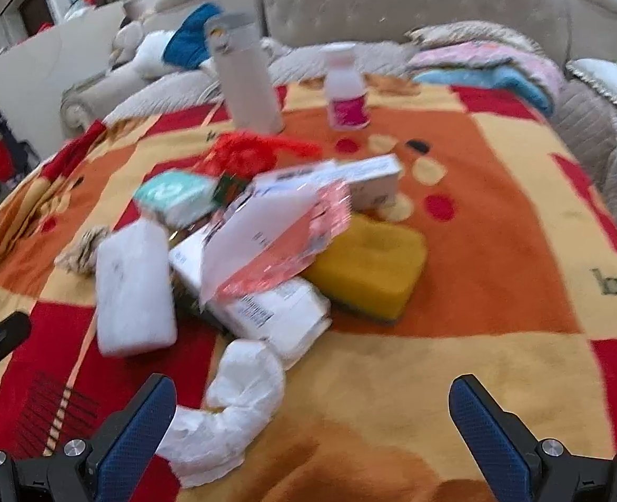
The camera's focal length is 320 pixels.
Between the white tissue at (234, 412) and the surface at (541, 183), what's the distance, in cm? 33.0 cm
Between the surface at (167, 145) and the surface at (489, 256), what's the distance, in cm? 47.1 cm
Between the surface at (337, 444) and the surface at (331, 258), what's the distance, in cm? 10.9 cm
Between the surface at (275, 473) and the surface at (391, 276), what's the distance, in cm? 13.0 cm
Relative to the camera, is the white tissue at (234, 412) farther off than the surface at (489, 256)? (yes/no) no
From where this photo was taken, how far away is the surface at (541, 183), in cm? 25.9 cm
